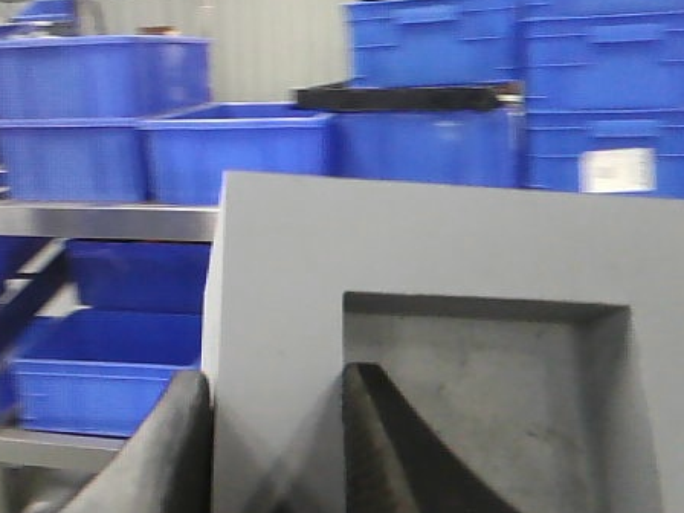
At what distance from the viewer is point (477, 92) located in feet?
4.283

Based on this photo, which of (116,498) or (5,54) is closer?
(116,498)

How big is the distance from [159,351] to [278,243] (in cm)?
168.6

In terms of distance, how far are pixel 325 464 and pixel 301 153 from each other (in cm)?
117.8

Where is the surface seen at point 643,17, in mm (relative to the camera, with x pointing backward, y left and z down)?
(-1246, -472, -378)

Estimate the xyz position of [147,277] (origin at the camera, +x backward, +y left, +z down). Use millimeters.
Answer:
(-1805, 473, 51)

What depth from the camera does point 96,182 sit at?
1.410 meters

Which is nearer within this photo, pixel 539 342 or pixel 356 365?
pixel 356 365

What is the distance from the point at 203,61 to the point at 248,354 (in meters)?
1.573

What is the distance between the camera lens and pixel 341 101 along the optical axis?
4.411 ft

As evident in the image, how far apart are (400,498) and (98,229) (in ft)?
4.420

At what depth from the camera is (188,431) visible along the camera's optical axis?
10.3 cm

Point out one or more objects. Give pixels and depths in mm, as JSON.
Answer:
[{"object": "white label", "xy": [617, 170], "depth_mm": 1317}]

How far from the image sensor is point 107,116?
1.359 meters

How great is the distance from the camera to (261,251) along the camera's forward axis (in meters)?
0.176

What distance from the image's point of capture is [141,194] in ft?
4.594

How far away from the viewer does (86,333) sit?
5.917 ft

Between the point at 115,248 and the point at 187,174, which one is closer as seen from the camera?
the point at 187,174
